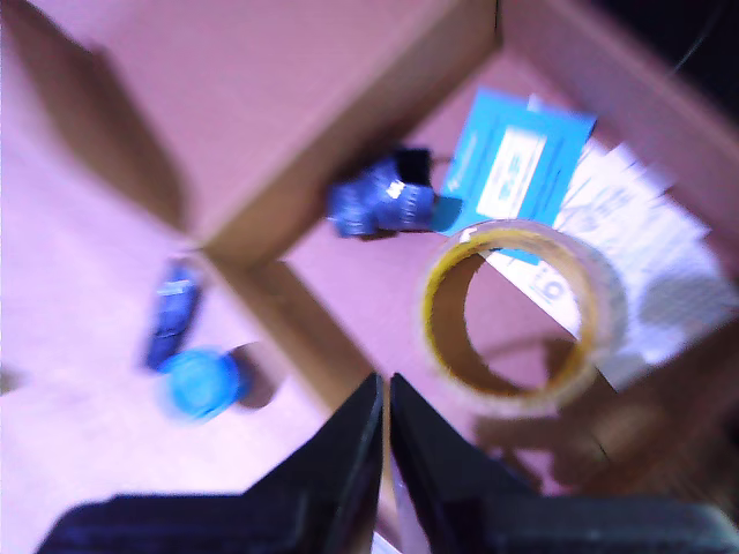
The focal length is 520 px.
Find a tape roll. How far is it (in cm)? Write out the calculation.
Position in the image: (545, 247)
Opposite edges: (517, 221), (517, 414)
Size in the image = 414 − 221 = 193 px
Physical size ≈ 8.7 cm
Depth = focal length × physical size ÷ size in the image = 520 × 8.7 ÷ 193 = 23.4 cm
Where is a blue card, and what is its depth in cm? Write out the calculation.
Position in the image: (516, 155)
Opposite edges: (455, 153), (565, 191)
Size in the image = √((565 − 455)² + (191 − 153)²) = 116 px
Physical size ≈ 6.4 cm
Depth = focal length × physical size ÷ size in the image = 520 × 6.4 ÷ 116 = 28.7 cm
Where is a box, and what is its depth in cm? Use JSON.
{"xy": [255, 103], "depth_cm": 26.1}
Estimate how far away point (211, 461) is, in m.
0.303
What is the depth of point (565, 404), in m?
0.271
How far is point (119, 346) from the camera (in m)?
0.321
